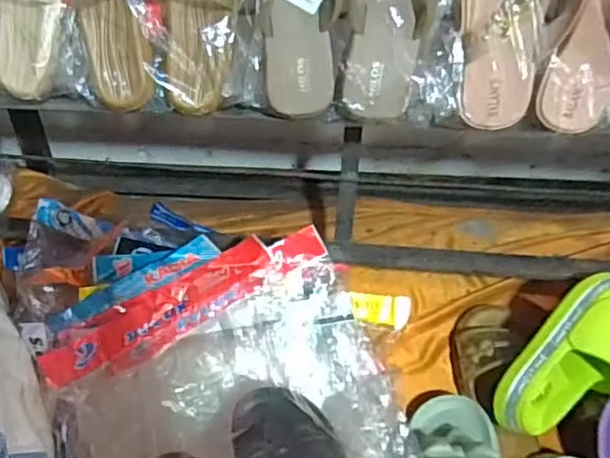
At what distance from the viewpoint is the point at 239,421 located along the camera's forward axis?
659 mm

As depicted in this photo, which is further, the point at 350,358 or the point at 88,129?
the point at 88,129

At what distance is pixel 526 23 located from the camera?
63.6cm

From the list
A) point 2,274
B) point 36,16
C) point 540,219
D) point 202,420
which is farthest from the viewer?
point 540,219

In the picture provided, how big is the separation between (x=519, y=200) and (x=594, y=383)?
0.34 metres

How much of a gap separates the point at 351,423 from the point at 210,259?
0.25 metres

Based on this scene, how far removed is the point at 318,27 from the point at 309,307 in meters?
0.33

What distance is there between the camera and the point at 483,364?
0.86m

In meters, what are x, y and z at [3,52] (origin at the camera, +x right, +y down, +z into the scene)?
(-0.333, -0.196, 0.622)

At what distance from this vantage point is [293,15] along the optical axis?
63.1 centimetres

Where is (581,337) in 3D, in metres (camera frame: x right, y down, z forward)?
(0.303, 0.121, 0.801)

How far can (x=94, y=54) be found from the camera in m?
0.64

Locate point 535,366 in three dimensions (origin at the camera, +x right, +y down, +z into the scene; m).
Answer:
(0.253, 0.156, 0.797)

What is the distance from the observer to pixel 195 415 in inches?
29.12

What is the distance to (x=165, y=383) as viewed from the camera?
0.74m

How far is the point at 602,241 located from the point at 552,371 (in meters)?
0.32

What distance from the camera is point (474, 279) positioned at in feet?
3.26

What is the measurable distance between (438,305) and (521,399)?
20.5 cm

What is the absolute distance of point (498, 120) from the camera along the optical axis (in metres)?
0.68

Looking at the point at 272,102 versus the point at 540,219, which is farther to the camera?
the point at 540,219

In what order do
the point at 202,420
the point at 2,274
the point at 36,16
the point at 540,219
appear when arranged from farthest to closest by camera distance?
the point at 540,219 → the point at 2,274 → the point at 202,420 → the point at 36,16

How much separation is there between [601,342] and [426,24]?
0.43 m

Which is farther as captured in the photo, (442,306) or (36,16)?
(442,306)
